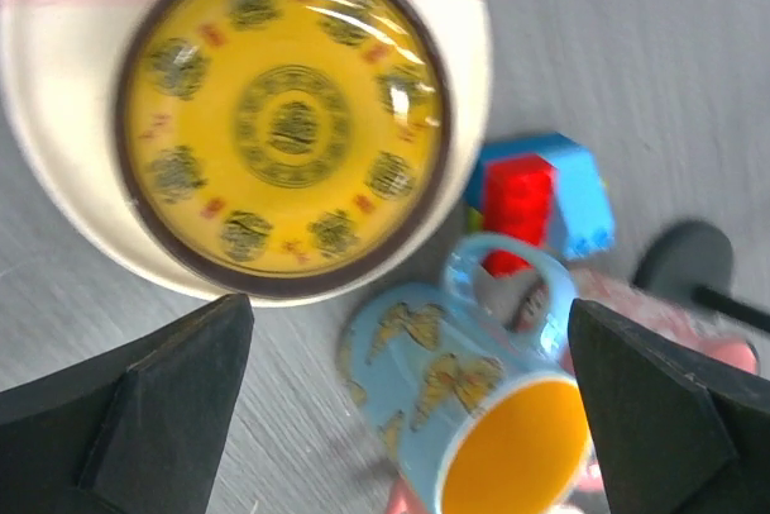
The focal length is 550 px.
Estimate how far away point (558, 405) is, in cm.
25.0
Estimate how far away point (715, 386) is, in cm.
8.2
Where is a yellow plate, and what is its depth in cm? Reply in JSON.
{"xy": [285, 113], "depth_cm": 24.2}
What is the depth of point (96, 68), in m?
0.208
